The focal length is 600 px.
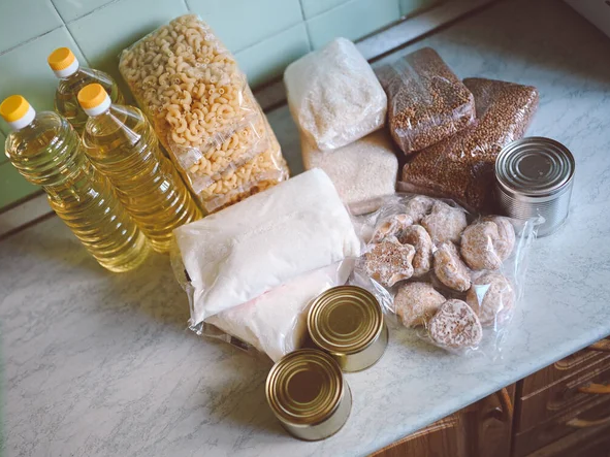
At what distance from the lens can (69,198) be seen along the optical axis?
1.08 m

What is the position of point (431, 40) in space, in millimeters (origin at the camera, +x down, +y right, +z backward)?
(-429, 290, -1381)

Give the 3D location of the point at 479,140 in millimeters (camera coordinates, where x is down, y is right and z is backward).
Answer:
(-158, 314, -1088)

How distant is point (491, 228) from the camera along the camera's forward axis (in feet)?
3.28

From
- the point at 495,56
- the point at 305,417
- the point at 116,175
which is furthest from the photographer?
the point at 495,56

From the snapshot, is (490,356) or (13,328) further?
(13,328)

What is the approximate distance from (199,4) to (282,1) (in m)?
0.17

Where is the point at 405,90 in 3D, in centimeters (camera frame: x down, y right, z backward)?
(-26, 19, -114)

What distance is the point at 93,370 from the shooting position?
1080 mm

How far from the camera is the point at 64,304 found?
118 cm

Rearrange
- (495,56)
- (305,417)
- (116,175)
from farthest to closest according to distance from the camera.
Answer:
(495,56) → (116,175) → (305,417)

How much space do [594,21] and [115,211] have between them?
1.06 metres

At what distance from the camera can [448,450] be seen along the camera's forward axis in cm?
110

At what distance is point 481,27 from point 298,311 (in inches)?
32.4

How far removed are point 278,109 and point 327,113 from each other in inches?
10.7

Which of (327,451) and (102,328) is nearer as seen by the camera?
(327,451)

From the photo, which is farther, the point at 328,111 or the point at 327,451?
the point at 328,111

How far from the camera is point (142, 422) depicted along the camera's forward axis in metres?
1.00

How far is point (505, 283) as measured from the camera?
97 cm

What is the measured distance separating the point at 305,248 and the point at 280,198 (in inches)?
4.3

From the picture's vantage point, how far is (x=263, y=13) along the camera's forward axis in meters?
1.23

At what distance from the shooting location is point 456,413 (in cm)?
101

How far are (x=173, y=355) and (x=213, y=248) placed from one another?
0.21 metres
